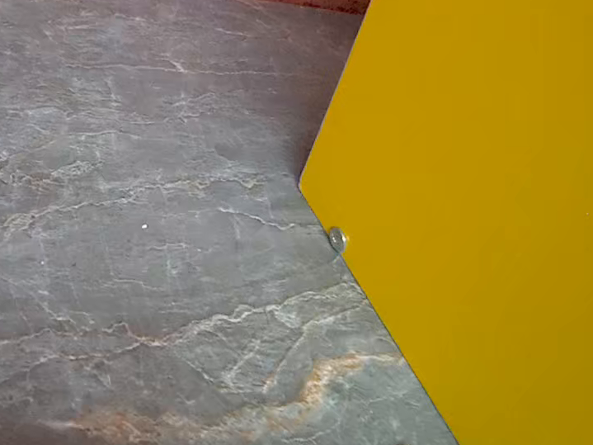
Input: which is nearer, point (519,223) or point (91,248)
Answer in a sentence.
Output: That's point (519,223).
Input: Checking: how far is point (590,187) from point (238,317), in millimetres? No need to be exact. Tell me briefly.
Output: Somewhere around 119 millimeters.
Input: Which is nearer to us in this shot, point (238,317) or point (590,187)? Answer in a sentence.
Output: Pretty sure it's point (590,187).
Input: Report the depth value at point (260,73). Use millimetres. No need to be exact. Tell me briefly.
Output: 348 millimeters or so.
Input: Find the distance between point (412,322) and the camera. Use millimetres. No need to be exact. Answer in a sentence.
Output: Point (412,322) sits about 240 millimeters away.
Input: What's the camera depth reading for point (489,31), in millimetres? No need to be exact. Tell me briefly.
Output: Around 189 millimeters.
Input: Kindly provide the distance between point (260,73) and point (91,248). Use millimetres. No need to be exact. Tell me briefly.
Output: Somewhere around 166 millimeters.
